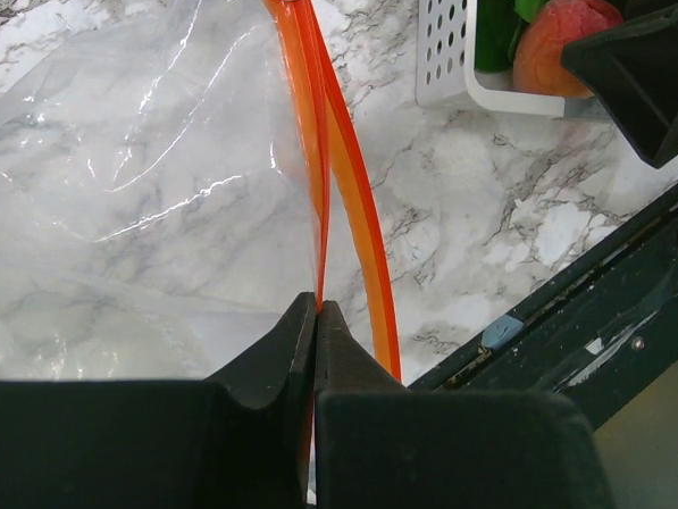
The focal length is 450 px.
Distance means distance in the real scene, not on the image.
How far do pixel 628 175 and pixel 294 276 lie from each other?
0.295 m

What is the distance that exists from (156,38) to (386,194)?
0.586ft

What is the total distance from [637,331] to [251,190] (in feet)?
1.189

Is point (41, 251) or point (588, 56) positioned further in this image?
point (41, 251)

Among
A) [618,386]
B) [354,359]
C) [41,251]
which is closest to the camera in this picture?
[354,359]

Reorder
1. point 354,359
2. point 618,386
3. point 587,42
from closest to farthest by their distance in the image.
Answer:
1. point 354,359
2. point 587,42
3. point 618,386

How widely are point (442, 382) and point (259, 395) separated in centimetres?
32.1

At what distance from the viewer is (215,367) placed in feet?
1.002

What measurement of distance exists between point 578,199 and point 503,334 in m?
0.127

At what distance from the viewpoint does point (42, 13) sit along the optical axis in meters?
0.250

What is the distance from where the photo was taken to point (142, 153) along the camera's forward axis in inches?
10.80

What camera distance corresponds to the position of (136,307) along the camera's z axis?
286mm

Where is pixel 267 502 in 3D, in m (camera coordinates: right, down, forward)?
(-0.011, 0.037, 0.065)

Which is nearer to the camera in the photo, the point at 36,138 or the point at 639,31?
the point at 639,31

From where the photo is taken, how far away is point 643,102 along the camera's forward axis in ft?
0.665

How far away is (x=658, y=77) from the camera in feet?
0.629

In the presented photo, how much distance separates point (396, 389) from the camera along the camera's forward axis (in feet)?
0.245

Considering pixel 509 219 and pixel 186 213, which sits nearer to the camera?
pixel 186 213

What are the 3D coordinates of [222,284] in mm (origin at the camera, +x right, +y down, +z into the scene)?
(-79, 20, 299)

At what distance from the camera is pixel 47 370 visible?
0.910 feet

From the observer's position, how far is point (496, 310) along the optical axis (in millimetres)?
358

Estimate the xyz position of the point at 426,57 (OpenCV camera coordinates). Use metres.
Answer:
(0.058, -0.131, 0.294)

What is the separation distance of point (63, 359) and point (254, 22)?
0.247 meters
